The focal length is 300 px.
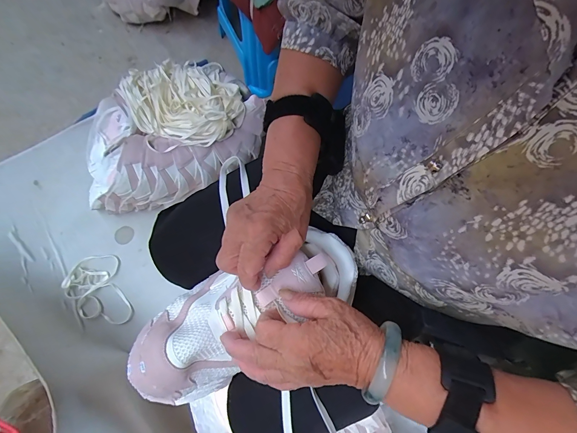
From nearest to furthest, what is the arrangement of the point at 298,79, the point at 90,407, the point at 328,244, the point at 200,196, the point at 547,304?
the point at 547,304, the point at 298,79, the point at 328,244, the point at 200,196, the point at 90,407

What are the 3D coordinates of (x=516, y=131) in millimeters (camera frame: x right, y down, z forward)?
(127, -47, 167)

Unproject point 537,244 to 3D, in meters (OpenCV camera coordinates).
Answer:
(0.147, 0.017, 0.177)

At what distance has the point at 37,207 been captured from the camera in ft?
2.661

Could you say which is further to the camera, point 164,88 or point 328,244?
point 164,88

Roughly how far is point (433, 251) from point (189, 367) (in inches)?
9.82

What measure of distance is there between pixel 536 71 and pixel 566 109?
0.027m

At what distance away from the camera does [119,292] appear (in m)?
0.752

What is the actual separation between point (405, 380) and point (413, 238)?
10.7 cm

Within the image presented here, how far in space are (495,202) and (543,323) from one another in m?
0.097

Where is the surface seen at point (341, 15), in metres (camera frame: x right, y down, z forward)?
(0.049, -0.186, 0.279)

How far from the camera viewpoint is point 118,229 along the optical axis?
788 mm

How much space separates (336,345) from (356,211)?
14.6 centimetres

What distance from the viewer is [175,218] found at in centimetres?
38.5

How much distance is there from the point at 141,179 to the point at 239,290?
0.481 m

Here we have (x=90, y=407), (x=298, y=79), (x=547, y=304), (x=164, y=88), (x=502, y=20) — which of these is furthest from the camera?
(x=164, y=88)

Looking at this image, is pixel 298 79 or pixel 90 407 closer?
pixel 298 79

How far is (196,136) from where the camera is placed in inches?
26.13

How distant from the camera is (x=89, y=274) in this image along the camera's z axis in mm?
759

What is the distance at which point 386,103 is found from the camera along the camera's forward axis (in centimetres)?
23.5

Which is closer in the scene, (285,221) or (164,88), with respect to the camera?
(285,221)

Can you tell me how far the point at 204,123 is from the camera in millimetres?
643

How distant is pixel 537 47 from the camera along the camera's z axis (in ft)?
0.518
